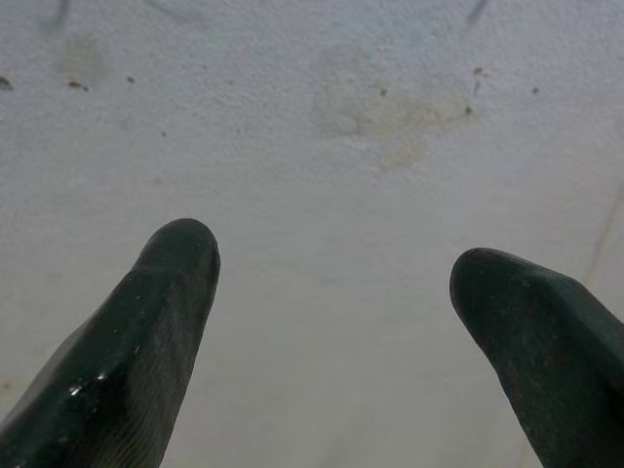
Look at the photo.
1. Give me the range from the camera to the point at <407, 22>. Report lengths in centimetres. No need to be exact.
23 cm
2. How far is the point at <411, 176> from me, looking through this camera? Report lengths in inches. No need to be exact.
11 in
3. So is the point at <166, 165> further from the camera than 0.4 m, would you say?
Nope
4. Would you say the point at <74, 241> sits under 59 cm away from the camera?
Yep
